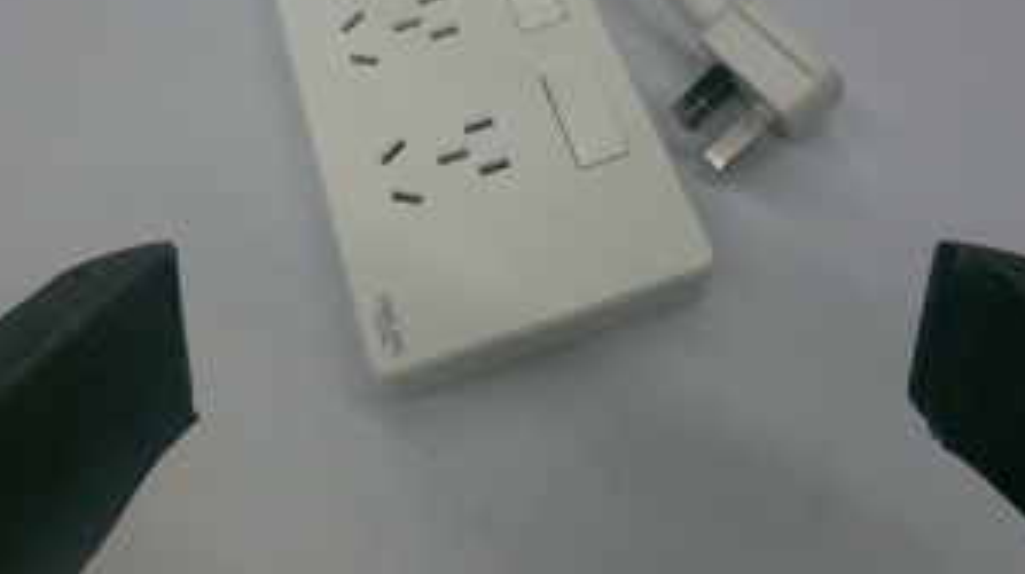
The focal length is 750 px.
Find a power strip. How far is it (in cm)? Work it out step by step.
Position in the image: (472, 101)
Opposite edges: (303, 100), (603, 23)
Span in the image = √((603 − 303)² + (100 − 23)²) = 310 px
Actual span ≈ 8.4 cm
Distance = focal length × actual span / span in the image = 750 × 8.4 / 310 = 20.3 cm
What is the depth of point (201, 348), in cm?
20.5
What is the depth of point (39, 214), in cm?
22.6
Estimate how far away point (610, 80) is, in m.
0.196
